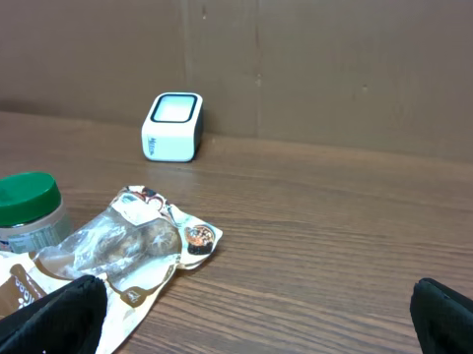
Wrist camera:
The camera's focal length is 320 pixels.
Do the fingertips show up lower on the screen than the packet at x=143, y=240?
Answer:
Yes.
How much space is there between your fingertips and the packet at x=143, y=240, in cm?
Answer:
Estimated at 26.4 cm.
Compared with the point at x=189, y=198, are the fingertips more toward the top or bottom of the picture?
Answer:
The fingertips are nearer the bottom of the picture than the point at x=189, y=198.
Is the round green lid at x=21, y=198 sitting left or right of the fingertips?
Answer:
Going by the photo, left.
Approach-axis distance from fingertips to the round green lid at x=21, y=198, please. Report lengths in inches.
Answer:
7.5 in ahead.
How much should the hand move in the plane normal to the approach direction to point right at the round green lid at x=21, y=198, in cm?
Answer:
Go 22.9 cm left and 7.3 cm down.
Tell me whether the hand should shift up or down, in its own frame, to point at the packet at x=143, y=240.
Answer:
You'd move down.
